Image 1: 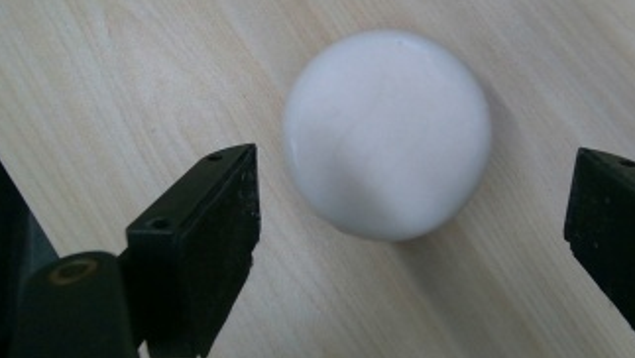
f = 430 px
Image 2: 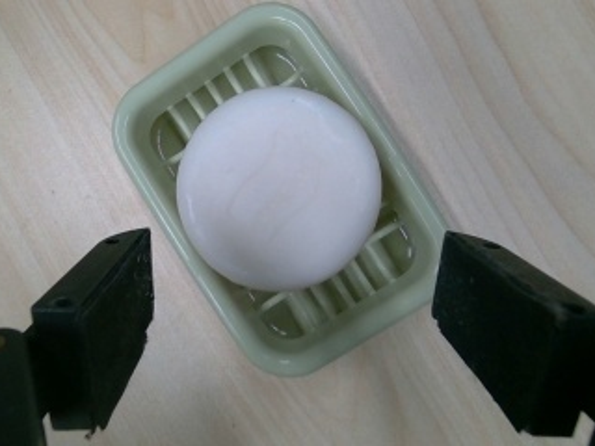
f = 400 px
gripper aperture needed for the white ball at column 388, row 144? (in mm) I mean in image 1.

62 millimeters.

